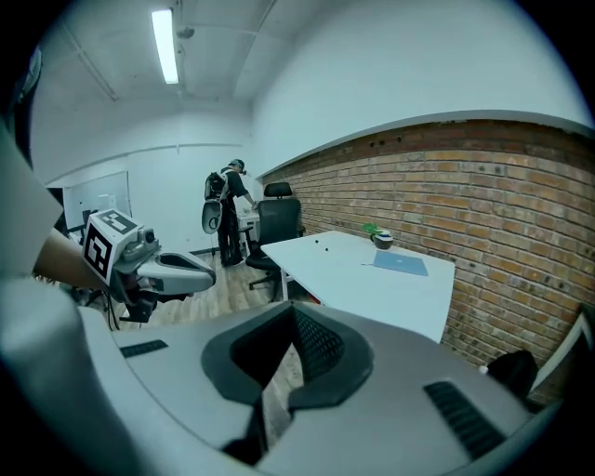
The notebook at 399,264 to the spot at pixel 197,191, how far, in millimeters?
2978 mm
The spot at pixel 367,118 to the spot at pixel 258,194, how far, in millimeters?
2476 mm
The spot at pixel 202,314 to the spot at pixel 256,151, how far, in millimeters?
2697 mm
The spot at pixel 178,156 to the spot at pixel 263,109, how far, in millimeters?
1713 mm
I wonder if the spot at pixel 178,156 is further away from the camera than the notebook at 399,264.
yes
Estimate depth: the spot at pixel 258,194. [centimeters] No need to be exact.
282 cm
